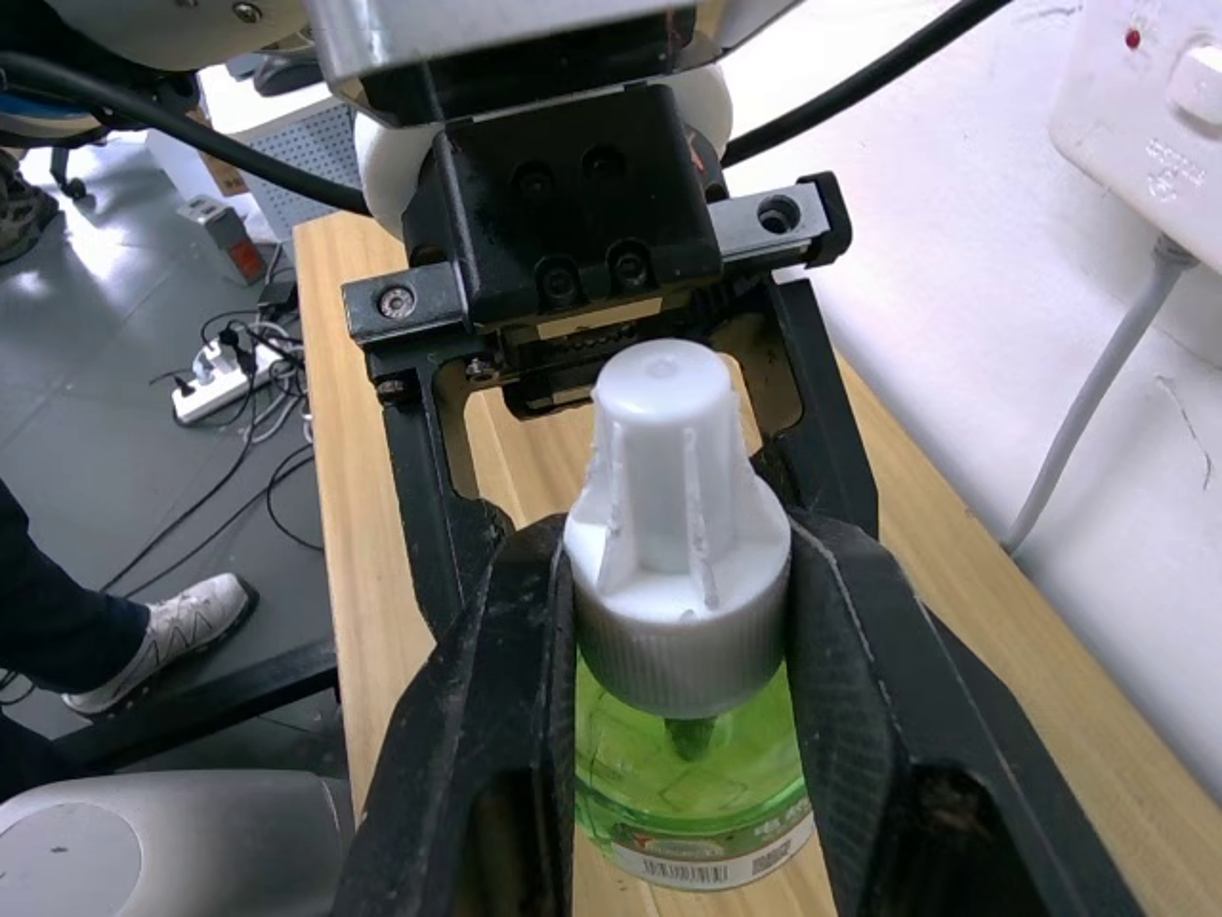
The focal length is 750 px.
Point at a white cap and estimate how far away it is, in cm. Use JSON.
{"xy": [676, 535], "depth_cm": 7.8}
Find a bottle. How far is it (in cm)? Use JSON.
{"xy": [694, 801], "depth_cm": 9.7}
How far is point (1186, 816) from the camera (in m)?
0.27
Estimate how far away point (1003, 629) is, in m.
0.32
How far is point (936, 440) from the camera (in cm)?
36.3
